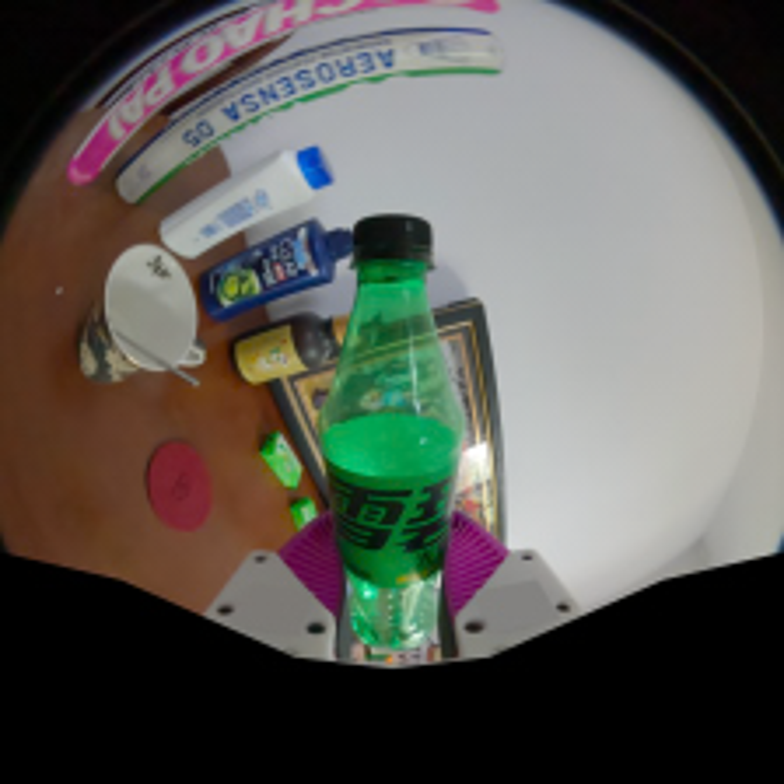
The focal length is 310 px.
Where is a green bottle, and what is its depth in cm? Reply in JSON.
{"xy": [390, 421], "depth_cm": 8.8}
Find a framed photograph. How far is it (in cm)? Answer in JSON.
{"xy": [463, 337], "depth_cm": 46.3}
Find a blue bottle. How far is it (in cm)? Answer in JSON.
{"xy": [302, 257], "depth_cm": 29.8}
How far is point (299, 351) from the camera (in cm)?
35.8
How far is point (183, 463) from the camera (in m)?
0.252
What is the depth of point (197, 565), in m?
0.221
